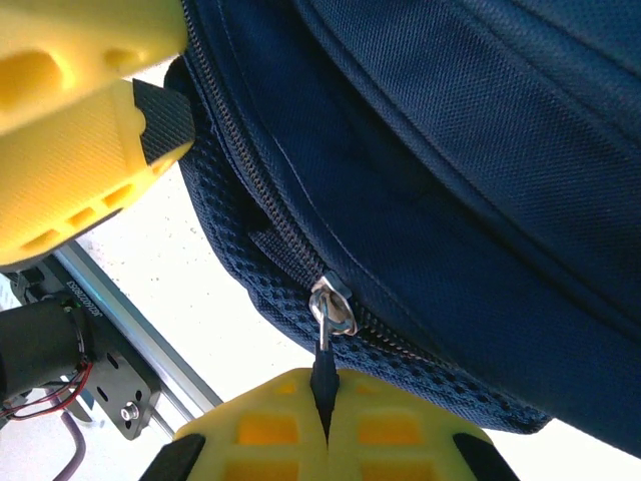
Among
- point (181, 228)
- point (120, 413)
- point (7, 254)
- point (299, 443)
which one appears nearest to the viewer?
point (299, 443)

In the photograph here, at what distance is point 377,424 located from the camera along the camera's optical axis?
7.1 cm

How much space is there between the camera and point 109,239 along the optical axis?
289mm

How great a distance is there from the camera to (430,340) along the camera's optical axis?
9.9cm

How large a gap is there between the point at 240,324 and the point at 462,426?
183mm

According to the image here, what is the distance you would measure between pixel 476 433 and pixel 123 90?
11.4 centimetres

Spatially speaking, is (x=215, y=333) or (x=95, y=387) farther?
(x=95, y=387)

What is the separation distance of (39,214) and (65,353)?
25.1 cm

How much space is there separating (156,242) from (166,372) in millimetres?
96

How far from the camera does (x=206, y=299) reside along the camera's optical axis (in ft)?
0.80

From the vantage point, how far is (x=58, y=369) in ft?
0.95

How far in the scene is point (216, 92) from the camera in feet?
0.36

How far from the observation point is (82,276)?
0.31 m

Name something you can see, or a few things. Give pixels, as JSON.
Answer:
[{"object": "student bag", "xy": [471, 140]}]

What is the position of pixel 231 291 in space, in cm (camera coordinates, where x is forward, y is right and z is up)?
(23.2, -5.3, -2.7)

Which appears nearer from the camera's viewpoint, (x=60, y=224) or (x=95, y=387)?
(x=60, y=224)

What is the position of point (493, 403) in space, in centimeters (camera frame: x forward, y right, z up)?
(11.2, 4.9, -4.6)

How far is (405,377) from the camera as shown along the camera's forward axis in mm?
117
